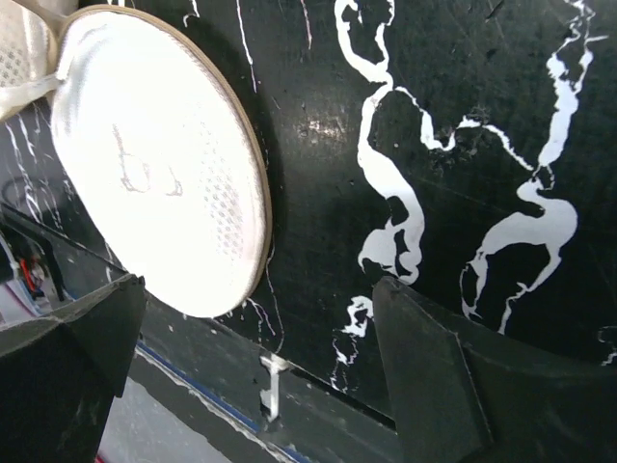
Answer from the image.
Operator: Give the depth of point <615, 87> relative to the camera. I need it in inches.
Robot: around 3.8 inches
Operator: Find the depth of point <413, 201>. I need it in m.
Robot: around 0.136 meters
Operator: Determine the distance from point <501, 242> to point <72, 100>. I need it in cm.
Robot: around 21.4 centimeters
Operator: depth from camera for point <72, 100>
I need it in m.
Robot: around 0.213 meters
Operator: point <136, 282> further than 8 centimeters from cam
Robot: yes
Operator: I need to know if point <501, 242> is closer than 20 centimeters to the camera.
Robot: yes
